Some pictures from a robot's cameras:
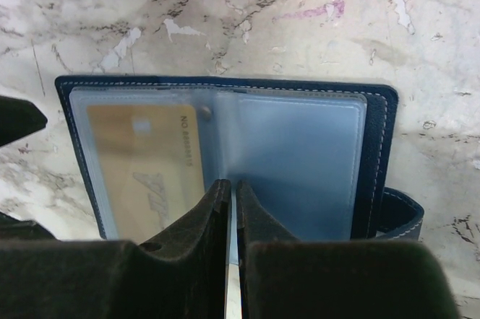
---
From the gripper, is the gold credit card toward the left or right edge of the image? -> left
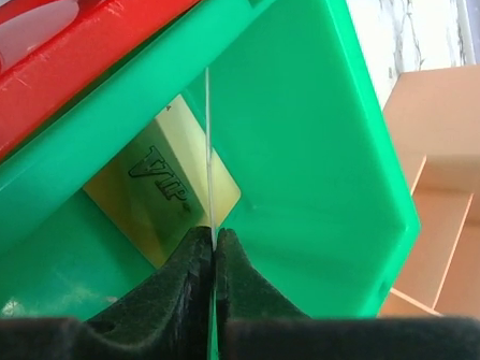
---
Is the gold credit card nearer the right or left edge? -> left
